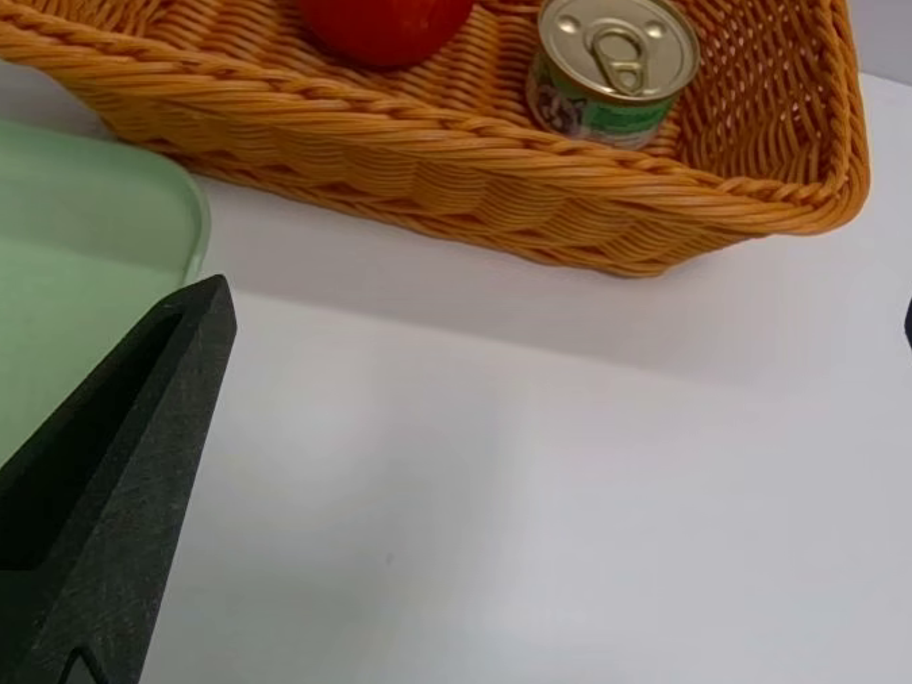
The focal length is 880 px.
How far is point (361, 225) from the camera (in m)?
0.34
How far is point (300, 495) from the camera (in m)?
0.28
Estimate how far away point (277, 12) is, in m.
0.37
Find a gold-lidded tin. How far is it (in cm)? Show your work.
Position in the image: (620, 49)
Opposite edges: (540, 47), (691, 79)
Apparent size = √((691 − 540)² + (79 − 47)²) = 154 px
Real size ≈ 6.1 cm
Depth = focal length × real size / apparent size = 880 × 6.1 / 154 = 34.9 cm
